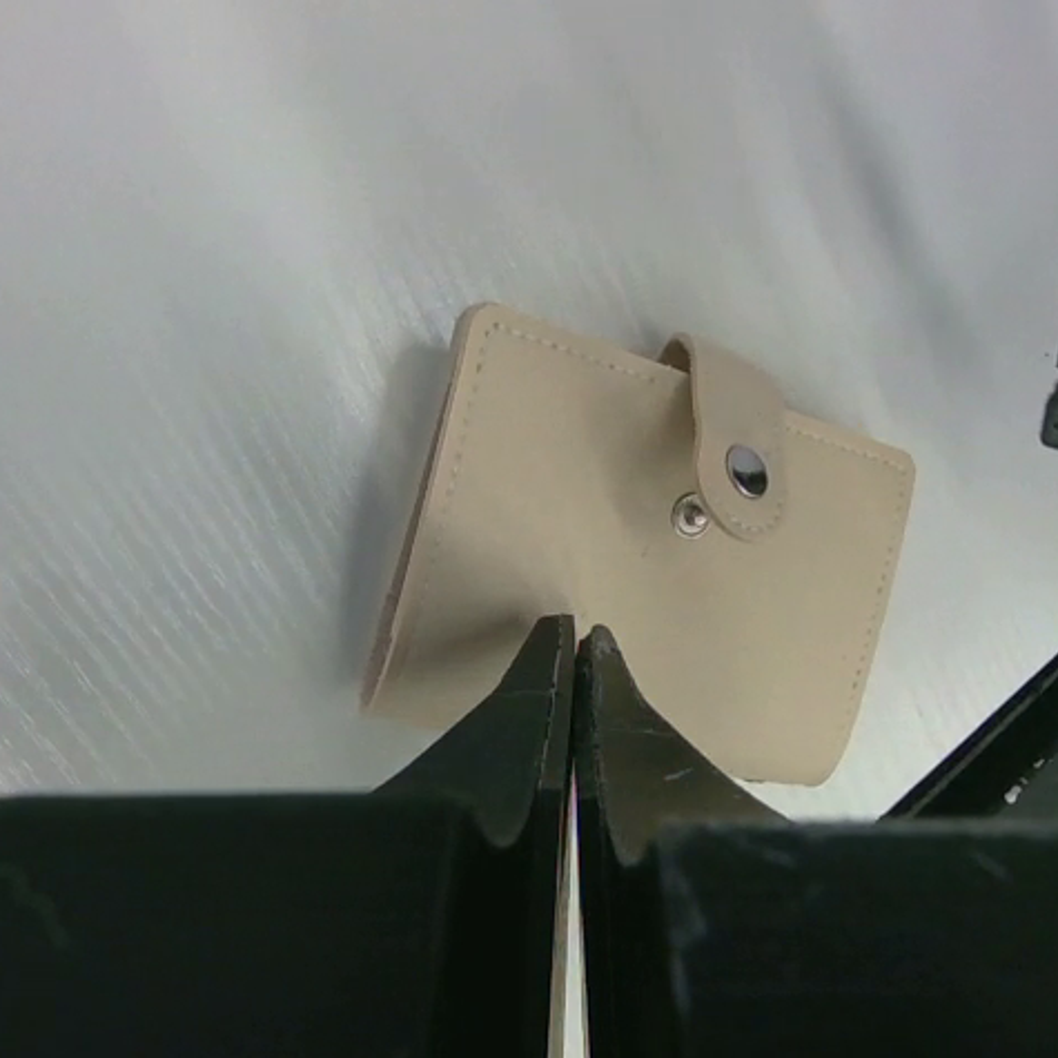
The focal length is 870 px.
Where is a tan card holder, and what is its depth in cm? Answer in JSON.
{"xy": [651, 500], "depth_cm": 16.3}
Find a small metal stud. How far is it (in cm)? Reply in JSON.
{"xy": [691, 517], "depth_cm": 16.6}
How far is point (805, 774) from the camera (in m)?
0.186
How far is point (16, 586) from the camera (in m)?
0.135
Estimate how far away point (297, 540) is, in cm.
15.3
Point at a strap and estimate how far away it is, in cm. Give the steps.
Location: (740, 413)
Edges: (710, 344), (767, 533)
Apparent size = √((767 − 710)² + (533 − 344)²) = 197 px
True size ≈ 3.8 cm
Distance from the camera = focal length × true size ÷ apparent size = 870 × 3.8 ÷ 197 = 16.8 cm
